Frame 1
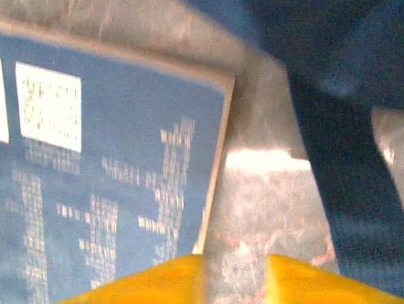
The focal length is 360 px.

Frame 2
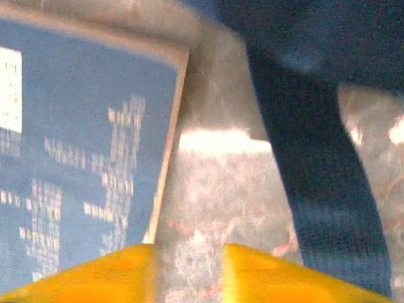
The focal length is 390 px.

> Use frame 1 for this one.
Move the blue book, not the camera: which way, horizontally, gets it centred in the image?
right
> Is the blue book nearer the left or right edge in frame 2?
left
